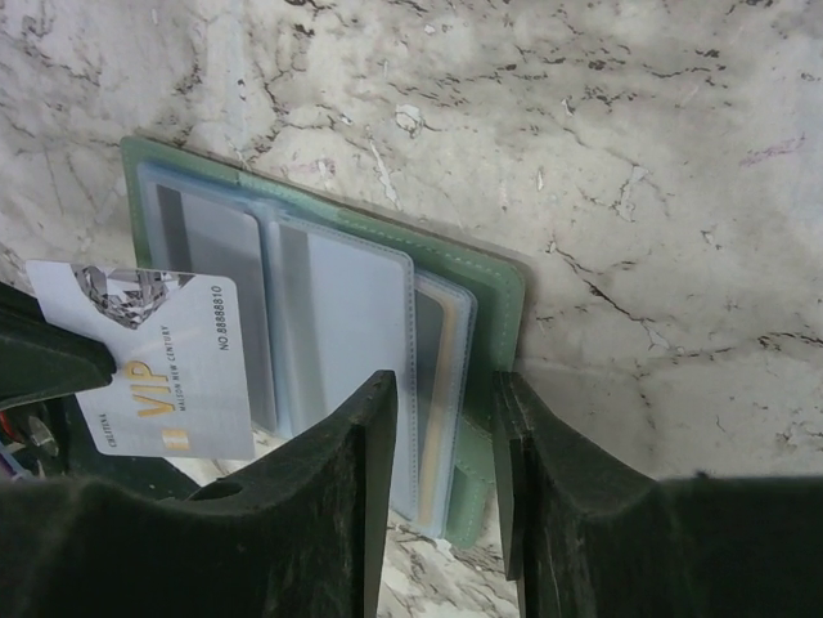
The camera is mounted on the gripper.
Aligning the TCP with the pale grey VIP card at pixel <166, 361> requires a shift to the left.
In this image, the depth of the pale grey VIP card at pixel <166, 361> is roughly 171 mm.
